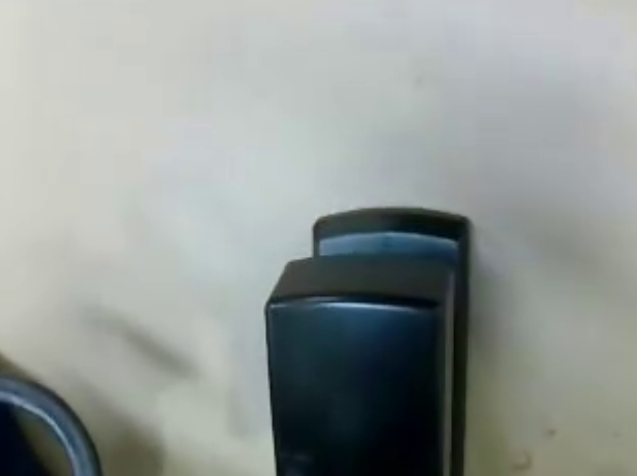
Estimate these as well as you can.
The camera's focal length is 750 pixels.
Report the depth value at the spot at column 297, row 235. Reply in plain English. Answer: 160mm.
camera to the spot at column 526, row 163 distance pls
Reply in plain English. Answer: It's roughly 149mm from the lens.
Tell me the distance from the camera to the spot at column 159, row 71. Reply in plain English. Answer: The camera is 164mm from the spot at column 159, row 71.
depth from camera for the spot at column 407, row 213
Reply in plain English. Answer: Looks like 146mm.
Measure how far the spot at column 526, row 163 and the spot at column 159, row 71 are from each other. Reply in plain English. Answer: 82mm or so.
